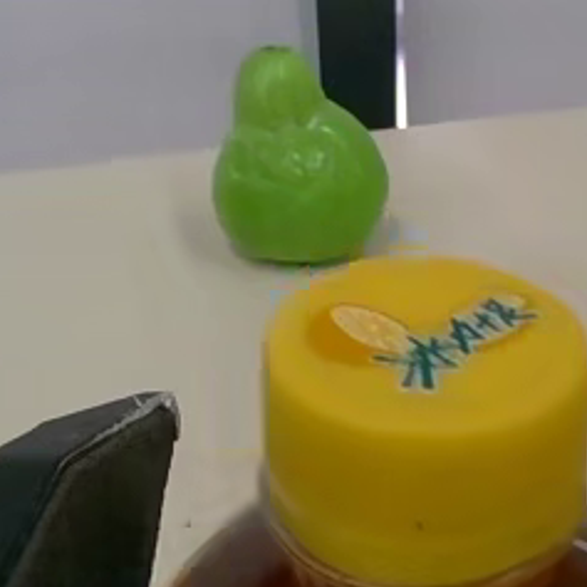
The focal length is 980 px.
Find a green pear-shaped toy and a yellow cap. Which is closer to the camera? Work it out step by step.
Green pear-shaped toy: at (298, 164), depth ≈ 39.8 cm
Yellow cap: at (429, 442), depth ≈ 6.9 cm
Compare the depths: 6.9 < 39.8
Closer to the camera: yellow cap
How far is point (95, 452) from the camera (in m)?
0.077
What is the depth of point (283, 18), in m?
0.666
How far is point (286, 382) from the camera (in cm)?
7.5
